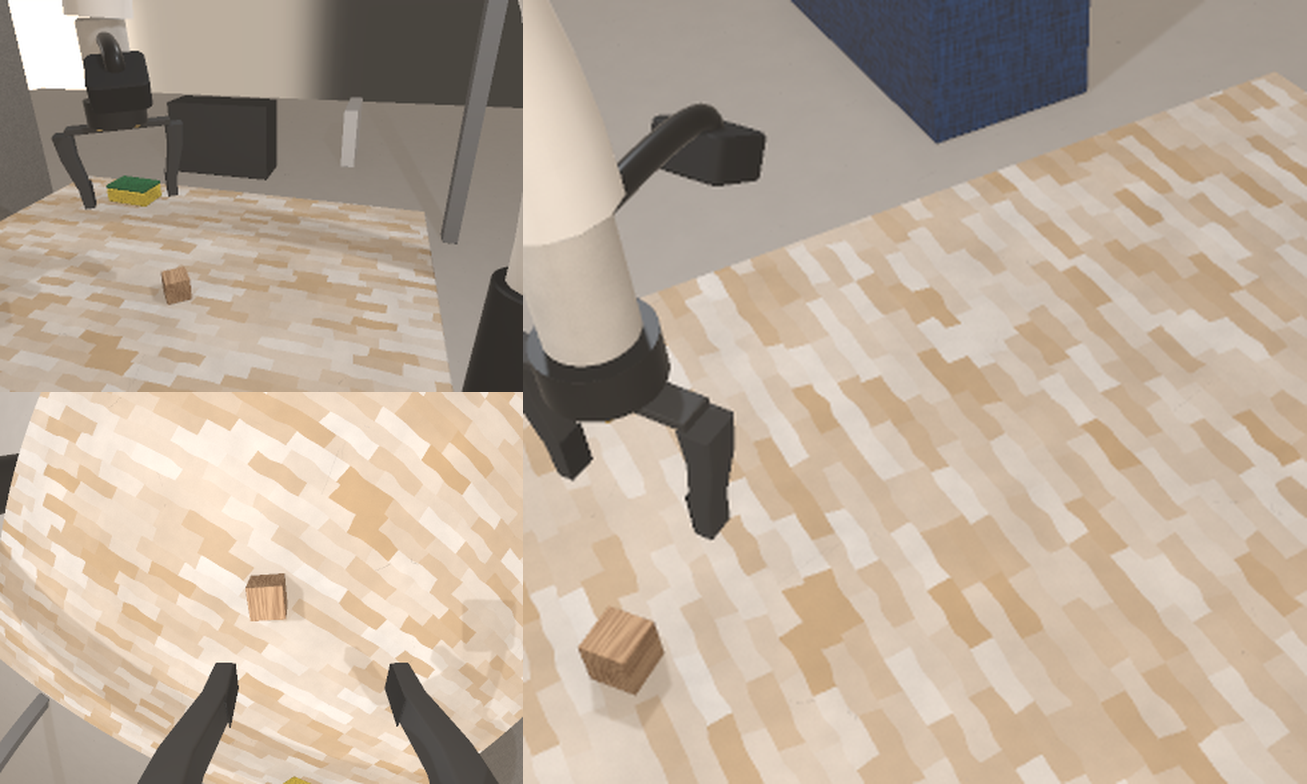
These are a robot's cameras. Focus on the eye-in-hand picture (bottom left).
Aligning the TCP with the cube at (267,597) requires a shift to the left.
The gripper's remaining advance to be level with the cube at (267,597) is 11.6 cm.
